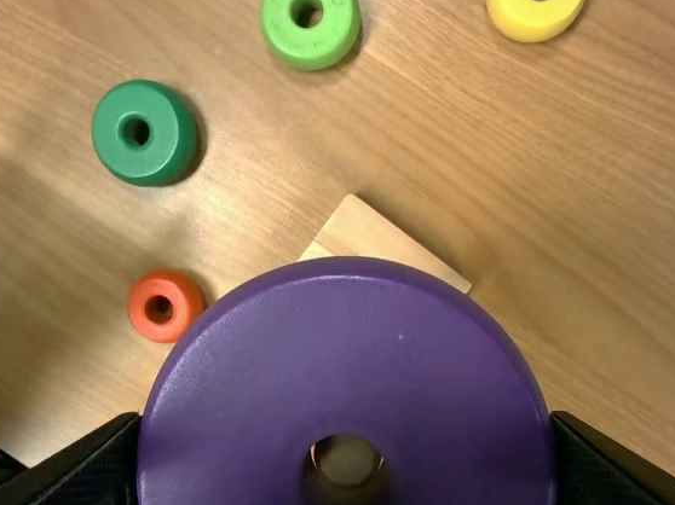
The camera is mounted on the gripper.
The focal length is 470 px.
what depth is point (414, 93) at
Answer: 263 mm
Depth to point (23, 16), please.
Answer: 279 mm
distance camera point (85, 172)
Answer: 285 mm
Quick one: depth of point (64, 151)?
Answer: 285 mm
